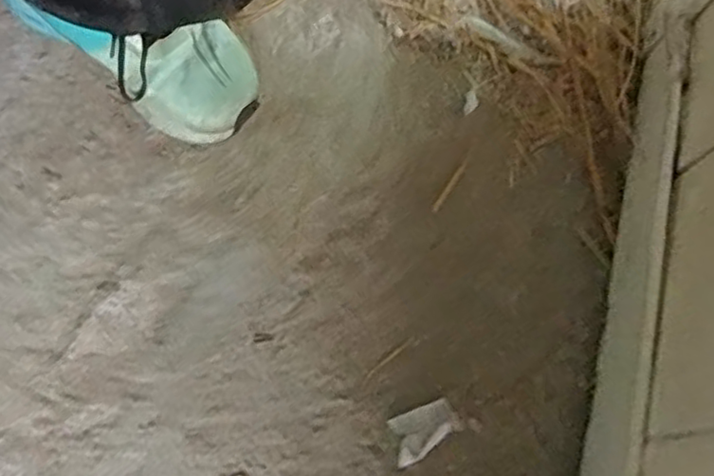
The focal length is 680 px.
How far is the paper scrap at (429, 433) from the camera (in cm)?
52.3
